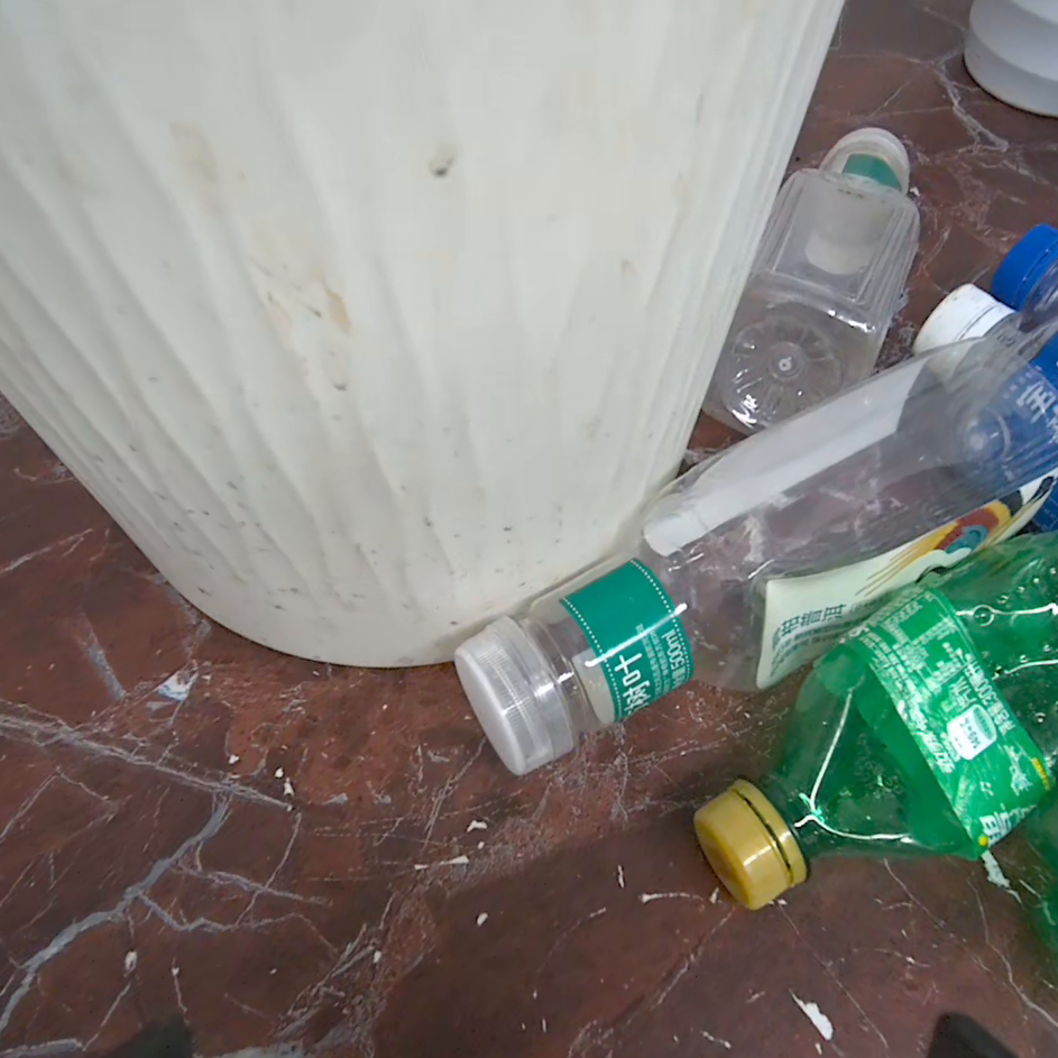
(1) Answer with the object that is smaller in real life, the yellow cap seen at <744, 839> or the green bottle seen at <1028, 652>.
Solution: The yellow cap.
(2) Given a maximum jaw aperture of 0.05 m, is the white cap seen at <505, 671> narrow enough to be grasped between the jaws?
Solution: Yep.
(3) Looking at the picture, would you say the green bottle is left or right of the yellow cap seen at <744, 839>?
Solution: Right.
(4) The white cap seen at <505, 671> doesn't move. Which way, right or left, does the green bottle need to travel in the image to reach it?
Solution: Left.
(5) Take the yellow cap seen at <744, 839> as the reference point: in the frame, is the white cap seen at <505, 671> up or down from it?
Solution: Up.
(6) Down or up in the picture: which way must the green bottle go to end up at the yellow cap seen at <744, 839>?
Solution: Down.
